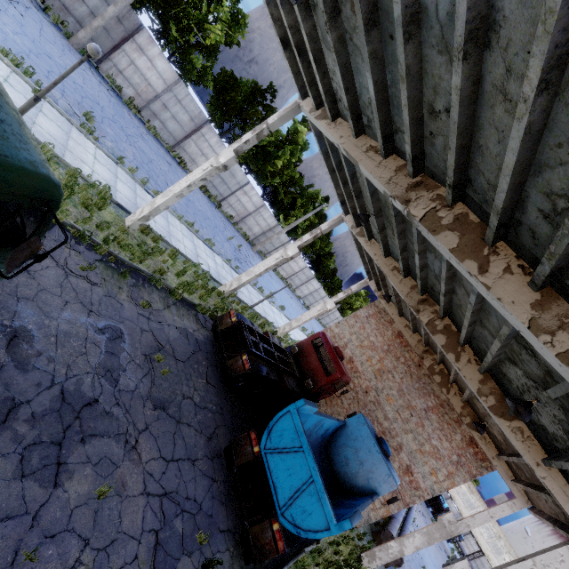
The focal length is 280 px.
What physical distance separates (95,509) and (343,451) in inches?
364

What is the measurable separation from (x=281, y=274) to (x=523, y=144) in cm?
3418

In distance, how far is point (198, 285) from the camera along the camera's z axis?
513 inches

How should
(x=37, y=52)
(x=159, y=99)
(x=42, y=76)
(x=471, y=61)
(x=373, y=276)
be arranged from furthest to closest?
(x=159, y=99)
(x=373, y=276)
(x=37, y=52)
(x=42, y=76)
(x=471, y=61)

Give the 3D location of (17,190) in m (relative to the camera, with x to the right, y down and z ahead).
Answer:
(-2.44, -0.86, 2.60)

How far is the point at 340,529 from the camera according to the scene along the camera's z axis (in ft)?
20.0

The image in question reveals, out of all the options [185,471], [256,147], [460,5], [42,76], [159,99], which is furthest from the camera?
[256,147]

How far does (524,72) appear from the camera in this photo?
309cm

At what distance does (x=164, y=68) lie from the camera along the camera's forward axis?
18.0 m

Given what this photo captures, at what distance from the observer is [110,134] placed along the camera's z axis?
13.8m

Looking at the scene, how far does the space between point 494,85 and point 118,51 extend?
2137 centimetres

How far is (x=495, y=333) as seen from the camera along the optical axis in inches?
282

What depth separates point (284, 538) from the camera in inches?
268

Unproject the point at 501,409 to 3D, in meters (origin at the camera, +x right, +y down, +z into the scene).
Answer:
(6.44, 3.70, 8.43)

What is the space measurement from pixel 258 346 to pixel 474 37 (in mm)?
10584

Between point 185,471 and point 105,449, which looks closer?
point 105,449

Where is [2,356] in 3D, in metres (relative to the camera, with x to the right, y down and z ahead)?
(-4.84, 1.23, 4.88)

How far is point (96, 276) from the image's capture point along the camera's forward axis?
26.0ft

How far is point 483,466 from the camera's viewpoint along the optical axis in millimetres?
13711

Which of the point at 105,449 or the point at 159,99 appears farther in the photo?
the point at 159,99

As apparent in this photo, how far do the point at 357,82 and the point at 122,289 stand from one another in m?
8.37

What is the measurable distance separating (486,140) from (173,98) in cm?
2131

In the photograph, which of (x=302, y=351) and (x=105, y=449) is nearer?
(x=105, y=449)
